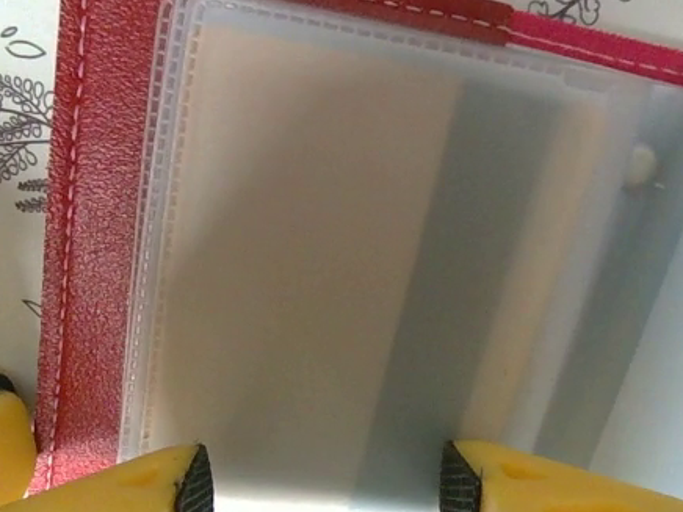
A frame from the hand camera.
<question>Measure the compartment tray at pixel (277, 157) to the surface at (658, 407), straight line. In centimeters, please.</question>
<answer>No compartment tray in view, so I can't say.</answer>
